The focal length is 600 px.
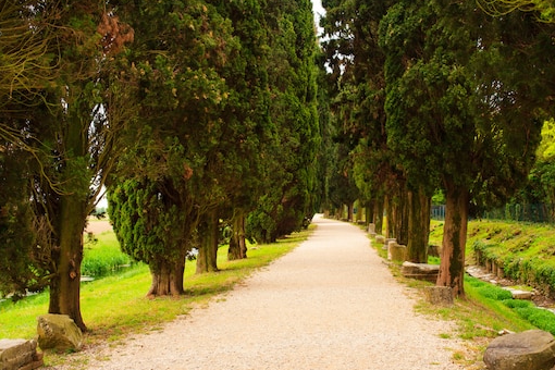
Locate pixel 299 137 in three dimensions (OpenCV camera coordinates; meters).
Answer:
(1.05, -2.23, 28.31)

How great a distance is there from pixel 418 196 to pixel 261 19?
7.02m

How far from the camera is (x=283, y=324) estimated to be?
1014cm

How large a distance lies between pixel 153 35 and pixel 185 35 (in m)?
0.72

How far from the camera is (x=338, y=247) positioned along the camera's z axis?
95.8 ft

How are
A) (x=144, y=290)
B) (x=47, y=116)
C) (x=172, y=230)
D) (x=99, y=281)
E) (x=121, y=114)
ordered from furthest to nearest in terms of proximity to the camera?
1. (x=99, y=281)
2. (x=144, y=290)
3. (x=172, y=230)
4. (x=121, y=114)
5. (x=47, y=116)

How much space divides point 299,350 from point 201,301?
5.30m

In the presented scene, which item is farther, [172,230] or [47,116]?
[172,230]

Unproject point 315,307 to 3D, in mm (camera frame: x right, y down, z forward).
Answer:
(740, 2408, 11886)

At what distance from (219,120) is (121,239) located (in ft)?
12.7

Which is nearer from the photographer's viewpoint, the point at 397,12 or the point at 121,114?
the point at 121,114

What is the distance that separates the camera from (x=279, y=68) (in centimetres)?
2251

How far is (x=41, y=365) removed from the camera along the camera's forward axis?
292 inches

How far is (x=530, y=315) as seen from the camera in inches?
627

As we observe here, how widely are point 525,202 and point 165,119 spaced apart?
35.4 m

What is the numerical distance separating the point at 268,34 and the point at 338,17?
3.11 m

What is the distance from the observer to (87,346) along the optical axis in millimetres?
8706

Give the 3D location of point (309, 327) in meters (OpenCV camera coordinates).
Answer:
(0.53, 2.32, 9.88)

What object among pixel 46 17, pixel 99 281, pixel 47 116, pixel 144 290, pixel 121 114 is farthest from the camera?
pixel 99 281

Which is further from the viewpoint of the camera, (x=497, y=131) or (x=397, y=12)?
(x=397, y=12)

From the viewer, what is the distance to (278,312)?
449 inches

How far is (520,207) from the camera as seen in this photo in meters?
40.6

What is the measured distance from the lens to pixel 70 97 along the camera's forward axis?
6546 millimetres
